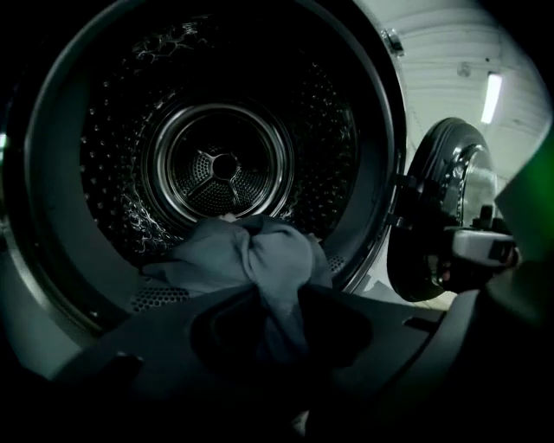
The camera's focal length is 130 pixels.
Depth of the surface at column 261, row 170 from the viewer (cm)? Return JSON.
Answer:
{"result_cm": 53.6}
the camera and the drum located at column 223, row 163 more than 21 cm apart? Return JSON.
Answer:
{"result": true}
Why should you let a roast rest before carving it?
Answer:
Resting lets the juices settle back through the meat, so less runs out when you carve it.
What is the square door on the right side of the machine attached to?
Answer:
The door is round, and it's hinged to the machine's rim.
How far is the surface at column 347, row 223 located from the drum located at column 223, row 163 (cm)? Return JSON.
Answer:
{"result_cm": 46.8}
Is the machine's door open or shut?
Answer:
The machine's door is swung open to the right.
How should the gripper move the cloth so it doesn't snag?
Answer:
Keep a firm hold on the bunched fabric and move it slowly, keeping loose ends clear of the rim and hinge.
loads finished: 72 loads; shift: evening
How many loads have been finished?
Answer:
72 loads
